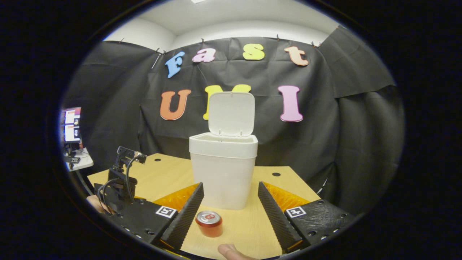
The breadth of the lid located at column 231, row 105 is about 18.9 centimetres.
The camera's distance to the lid located at column 231, row 105 comes out to 45.7 centimetres.
